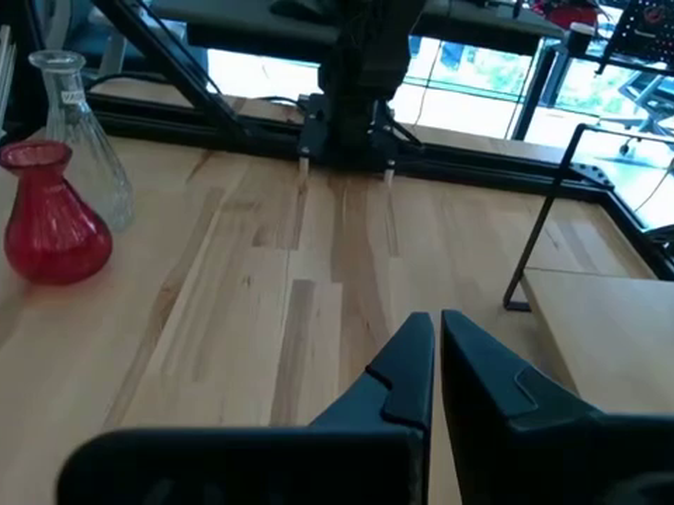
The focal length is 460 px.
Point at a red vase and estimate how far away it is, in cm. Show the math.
Location: (56, 240)
Edges: (50, 141), (61, 283)
Span in pixels = sqrt((61 - 50)**2 + (283 - 141)**2) = 142 px
Actual span ~ 10.6 cm
Distance = focal length * actual span / span in pixels = 460 * 10.6 / 142 = 34.3 cm
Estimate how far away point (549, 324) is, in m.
0.36
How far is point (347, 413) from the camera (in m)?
0.06
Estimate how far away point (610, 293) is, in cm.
40.3
